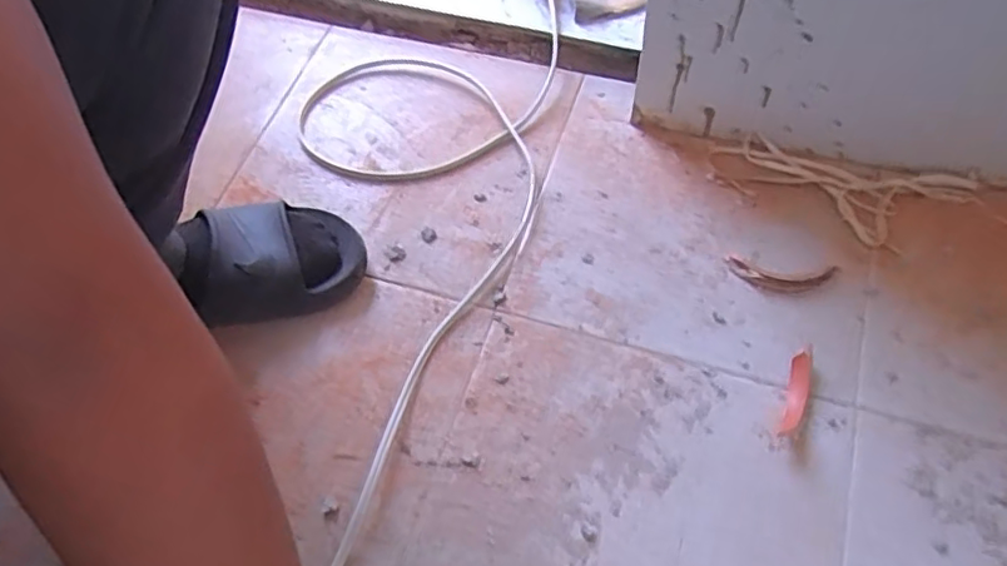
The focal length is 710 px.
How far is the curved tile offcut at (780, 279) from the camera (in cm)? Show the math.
Opposite edges: (725, 261), (837, 271)
True size ≈ 9.7 cm
Apparent size = sqrt((837 - 725)^2 + (271 - 261)^2) = 112 px
Distance from the camera = focal length * true size / apparent size = 710 * 9.7 / 112 = 61.5 cm
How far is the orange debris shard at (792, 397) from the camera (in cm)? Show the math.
Opposite edges: (806, 348), (787, 435)
True size ≈ 7.0 cm
Apparent size = sqrt((806 - 787)^2 + (435 - 348)^2) = 89 px
Distance from the camera = focal length * true size / apparent size = 710 * 7.0 / 89 = 55.8 cm
